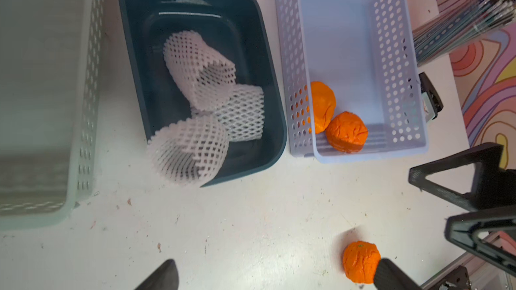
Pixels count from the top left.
Can you tell me which way the gripper should slide sideways to avoid the orange at (x=362, y=257)?
Left
Assuming the orange at (x=362, y=257) stays put, should the dark teal bin at (x=219, y=11) be carried down or up in the picture to reach it?
Down
To line up with the gripper, should the dark teal bin at (x=219, y=11) travel right or left across the picture?
Right
